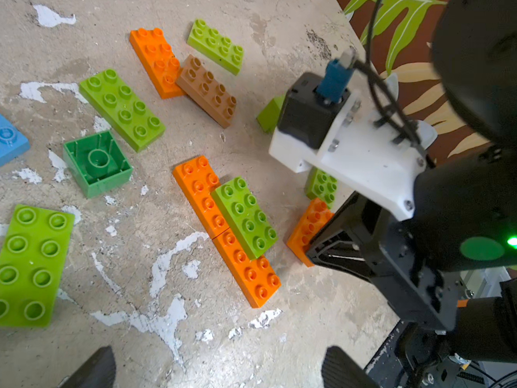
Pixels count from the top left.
Estimate how far from the lens the lime brick at [244, 216] is. Roughly is fine. -> approximately 22 centimetres
Work out how long the lime brick at [244, 216] is. Roughly is fine. -> approximately 6 centimetres
